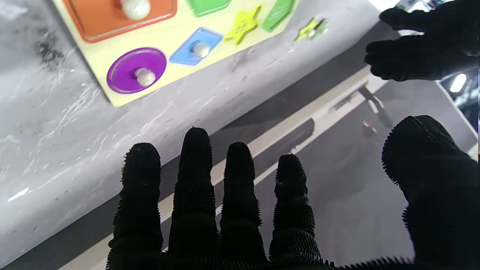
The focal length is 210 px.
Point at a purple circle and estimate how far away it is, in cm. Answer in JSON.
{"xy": [147, 58], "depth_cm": 15.8}
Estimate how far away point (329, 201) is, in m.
0.57
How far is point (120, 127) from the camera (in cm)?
22.3
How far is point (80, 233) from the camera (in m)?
0.38
